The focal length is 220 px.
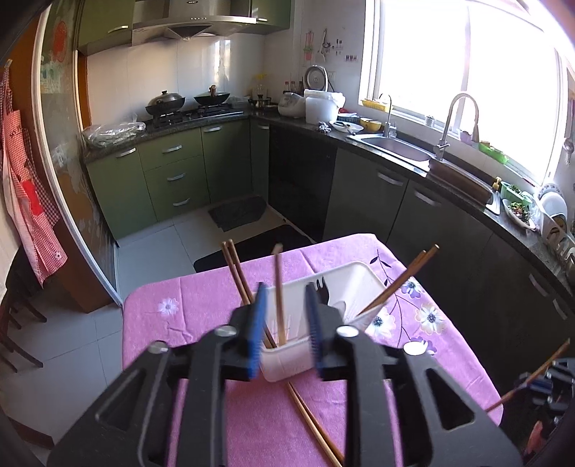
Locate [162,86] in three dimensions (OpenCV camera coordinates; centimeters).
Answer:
(-104.2, -128.1, 135.5)

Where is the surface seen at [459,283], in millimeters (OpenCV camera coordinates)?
(724, 198, 692)

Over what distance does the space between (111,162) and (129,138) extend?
204mm

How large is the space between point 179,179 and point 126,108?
86.0 centimetres

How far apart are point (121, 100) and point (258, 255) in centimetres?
174.1

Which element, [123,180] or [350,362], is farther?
[123,180]

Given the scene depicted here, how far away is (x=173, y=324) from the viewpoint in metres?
0.324

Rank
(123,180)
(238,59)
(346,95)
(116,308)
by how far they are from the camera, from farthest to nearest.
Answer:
1. (238,59)
2. (346,95)
3. (123,180)
4. (116,308)

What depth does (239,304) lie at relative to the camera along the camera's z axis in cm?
37.0

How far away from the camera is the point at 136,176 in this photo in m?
1.247

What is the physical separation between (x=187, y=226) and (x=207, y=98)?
1053mm

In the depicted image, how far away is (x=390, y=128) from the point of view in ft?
3.697

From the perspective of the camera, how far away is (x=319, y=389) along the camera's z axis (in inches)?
10.19

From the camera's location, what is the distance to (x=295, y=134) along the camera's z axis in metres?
1.207

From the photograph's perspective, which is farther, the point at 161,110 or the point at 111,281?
the point at 161,110

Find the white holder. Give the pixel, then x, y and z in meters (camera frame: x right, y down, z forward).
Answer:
(354, 278), at (0.081, 0.050, 0.245)

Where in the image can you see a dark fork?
(322, 289)

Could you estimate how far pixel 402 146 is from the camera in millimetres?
1068

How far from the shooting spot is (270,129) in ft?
4.538
